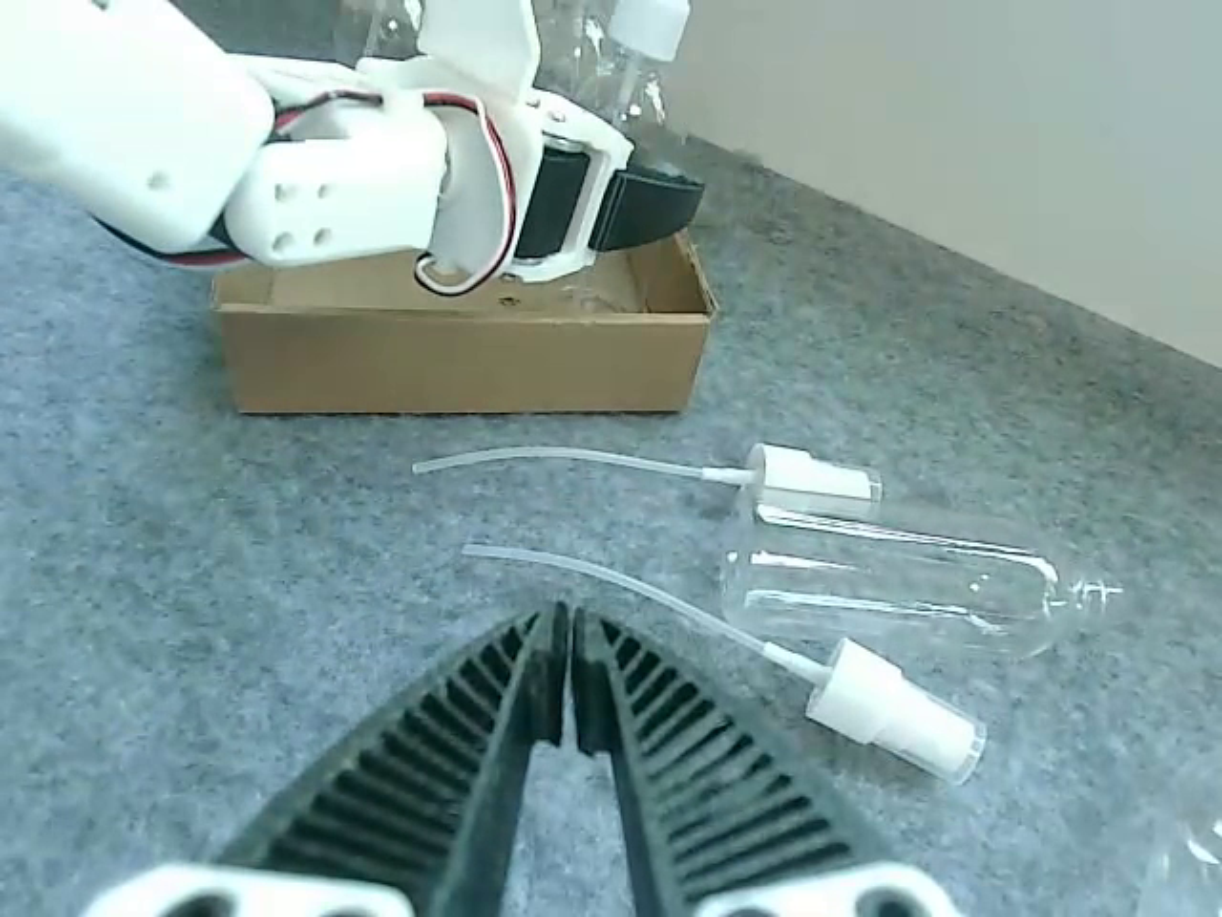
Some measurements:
Operator: Looking at this picture, how long is the bottle at (898, 577)?
[A] 7.3 inches
[B] 5.0 inches
Robot: [B] 5.0 inches
Operator: What's the camera depth reading for the bottle at (898, 577)?
[A] 2.5 inches
[B] 1.2 inches
[C] 5.2 inches
[D] 10.6 inches
Robot: [D] 10.6 inches
